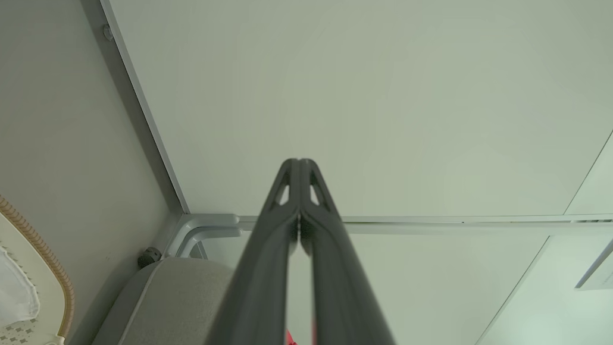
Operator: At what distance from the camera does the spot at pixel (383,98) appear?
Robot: About 69.1 centimeters
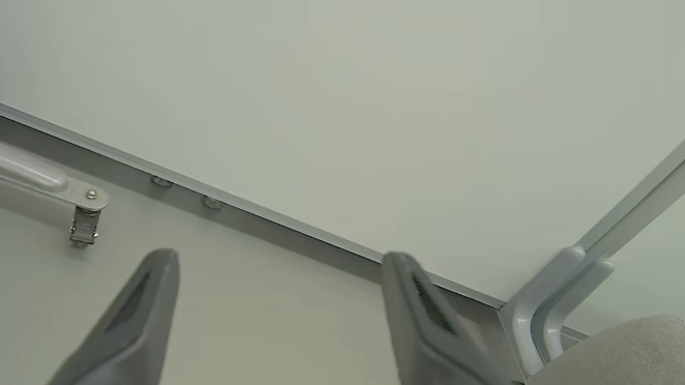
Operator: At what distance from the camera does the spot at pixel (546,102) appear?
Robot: About 77.9 centimeters
